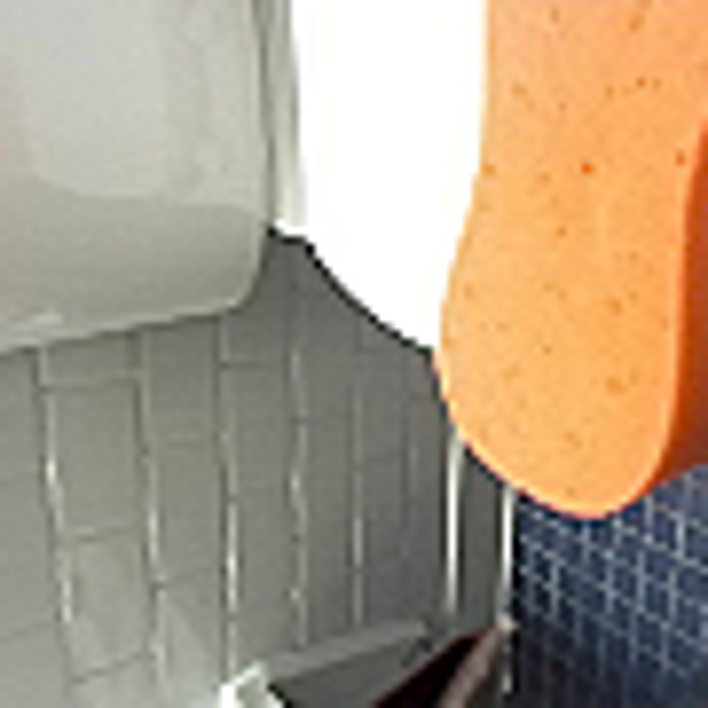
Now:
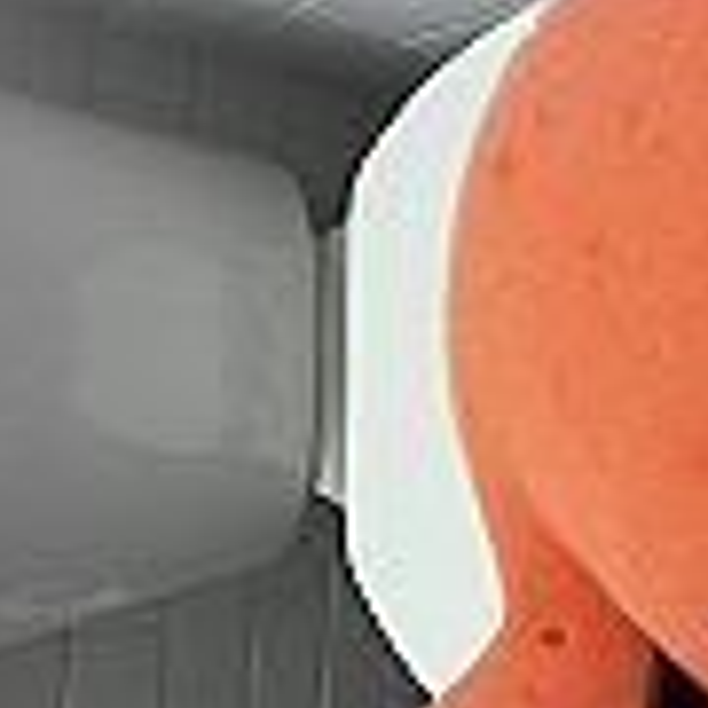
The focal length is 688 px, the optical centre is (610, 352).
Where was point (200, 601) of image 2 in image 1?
[167, 365]
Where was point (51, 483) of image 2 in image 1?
[6, 163]
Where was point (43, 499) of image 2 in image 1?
[1, 179]
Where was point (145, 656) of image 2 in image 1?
[119, 414]
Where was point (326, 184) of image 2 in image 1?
out of view
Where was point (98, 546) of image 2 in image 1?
[63, 240]
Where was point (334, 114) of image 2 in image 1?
out of view
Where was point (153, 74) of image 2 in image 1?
out of view
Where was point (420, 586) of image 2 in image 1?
[385, 249]
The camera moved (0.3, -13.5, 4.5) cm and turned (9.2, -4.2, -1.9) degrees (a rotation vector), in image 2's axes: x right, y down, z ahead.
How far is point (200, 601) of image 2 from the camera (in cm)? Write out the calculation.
In image 1: (167, 365)
Lens distortion: small
With the camera's turn undone = (167, 365) rotated by (-9.2, 4.2, 1.9) degrees = (228, 460)
Shift in y = 460 - 601 = -141 px
Pixels from centre = 460 - 352 = 108 px
Depth = (focal length × move down - pixels from centre × move ahead) / shift = (688 × (-13.5) - 108 × 4.5) / (-141) = (-9288 - 486) / (-141) = -9774 / (-141) = 69.3 cm
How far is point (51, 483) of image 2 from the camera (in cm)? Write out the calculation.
In image 1: (6, 163)
Lens distortion: small
With the camera's turn undone = (6, 163) rotated by (-9.2, 4.2, 1.9) degrees = (111, 268)
Shift in y = 268 - 483 = -215 px
Pixels from centre = 268 - 352 = -84 px
Depth = (focal length × move down - pixels from centre × move ahead) / shift = (688 × (-13.5) - (-84) × 4.5) / (-215) = (-9288 - (-378)) / (-215) = -8910 / (-215) = 41.4 cm
